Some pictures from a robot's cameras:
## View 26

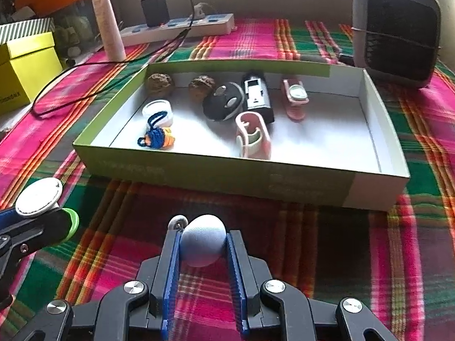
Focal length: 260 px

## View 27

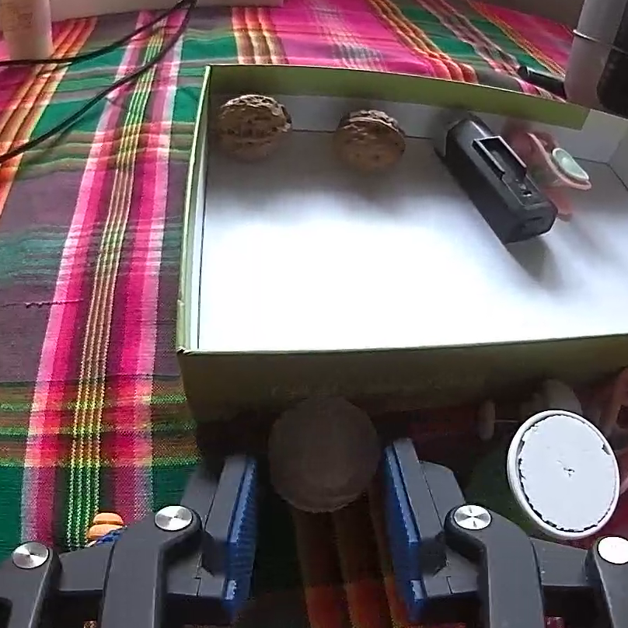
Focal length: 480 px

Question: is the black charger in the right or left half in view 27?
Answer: Right

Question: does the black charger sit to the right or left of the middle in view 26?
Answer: Left

